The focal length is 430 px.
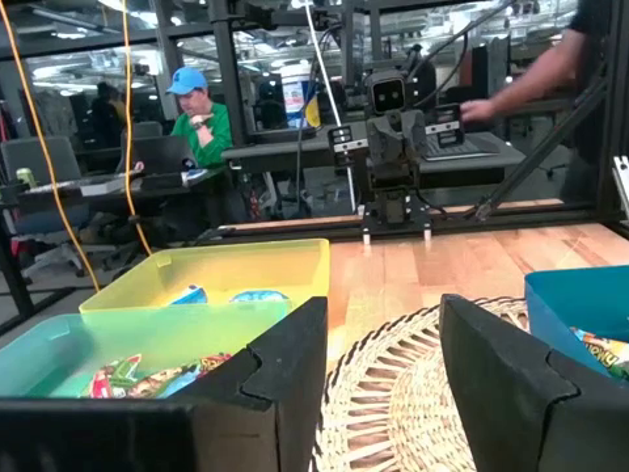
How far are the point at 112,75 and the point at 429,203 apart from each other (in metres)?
3.85

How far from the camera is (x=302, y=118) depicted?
128.6 cm

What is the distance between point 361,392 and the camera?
0.36 m

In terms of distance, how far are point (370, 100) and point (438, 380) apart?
0.39 meters

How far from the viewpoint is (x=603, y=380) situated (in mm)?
59

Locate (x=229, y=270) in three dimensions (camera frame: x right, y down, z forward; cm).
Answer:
(-12.1, 5.0, 62.5)

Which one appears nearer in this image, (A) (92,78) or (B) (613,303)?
(B) (613,303)

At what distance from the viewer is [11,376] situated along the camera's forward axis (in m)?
0.40

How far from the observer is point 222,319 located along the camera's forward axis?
1.414ft

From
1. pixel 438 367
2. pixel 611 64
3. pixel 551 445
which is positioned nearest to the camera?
pixel 551 445

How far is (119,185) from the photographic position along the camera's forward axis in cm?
213.9

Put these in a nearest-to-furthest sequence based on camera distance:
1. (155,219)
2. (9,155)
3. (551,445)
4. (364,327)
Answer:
(551,445) → (364,327) → (155,219) → (9,155)

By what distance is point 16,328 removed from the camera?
2.81 metres

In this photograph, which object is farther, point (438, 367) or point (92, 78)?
point (92, 78)

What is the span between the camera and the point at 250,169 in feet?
3.79

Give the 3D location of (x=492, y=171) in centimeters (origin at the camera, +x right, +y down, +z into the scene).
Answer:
(43.4, -15.9, 100.5)

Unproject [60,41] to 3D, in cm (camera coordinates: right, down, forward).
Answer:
(-217.2, -167.5, 382.1)

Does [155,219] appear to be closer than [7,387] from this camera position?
No

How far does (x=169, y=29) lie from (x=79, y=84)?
3.364 ft

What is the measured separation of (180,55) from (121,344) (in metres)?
3.64

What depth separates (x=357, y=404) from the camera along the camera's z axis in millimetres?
347

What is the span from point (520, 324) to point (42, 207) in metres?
2.40

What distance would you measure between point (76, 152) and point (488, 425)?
180.33 inches
